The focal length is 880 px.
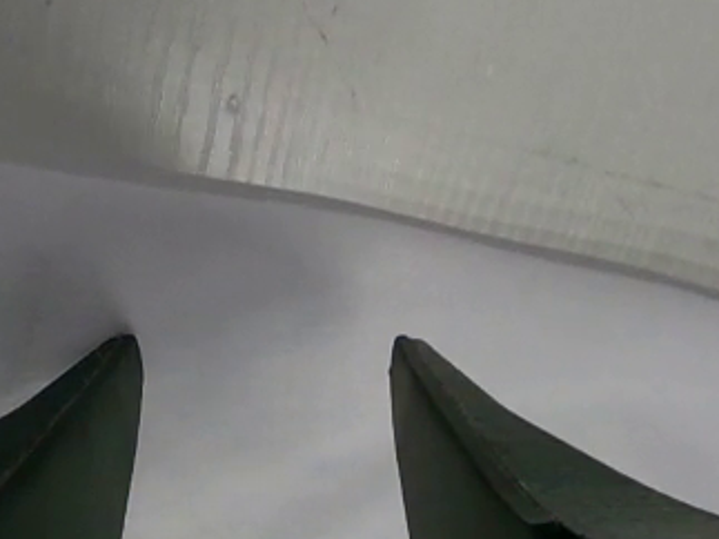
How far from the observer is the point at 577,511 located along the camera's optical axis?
79 mm

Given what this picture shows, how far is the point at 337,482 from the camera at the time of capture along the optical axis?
191 millimetres

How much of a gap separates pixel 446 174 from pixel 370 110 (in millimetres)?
23

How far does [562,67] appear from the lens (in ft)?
0.601

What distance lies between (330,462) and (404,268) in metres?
0.045

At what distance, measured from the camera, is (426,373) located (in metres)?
0.126

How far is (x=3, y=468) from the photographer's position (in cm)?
8.7

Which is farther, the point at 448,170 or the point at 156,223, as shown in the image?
the point at 448,170

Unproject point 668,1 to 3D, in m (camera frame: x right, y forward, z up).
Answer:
(0.065, 0.190, 0.057)

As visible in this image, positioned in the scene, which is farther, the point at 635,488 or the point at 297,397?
the point at 297,397

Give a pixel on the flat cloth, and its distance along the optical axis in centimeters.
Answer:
(557,379), 21.1 centimeters

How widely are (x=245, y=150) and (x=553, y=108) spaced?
0.222 feet

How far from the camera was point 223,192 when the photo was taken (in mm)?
158

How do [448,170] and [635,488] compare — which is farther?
[448,170]

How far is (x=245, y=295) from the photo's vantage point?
0.167 m

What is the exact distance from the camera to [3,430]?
98 mm

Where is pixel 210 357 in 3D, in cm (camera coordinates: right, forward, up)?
(-2.9, 16.8, -1.7)
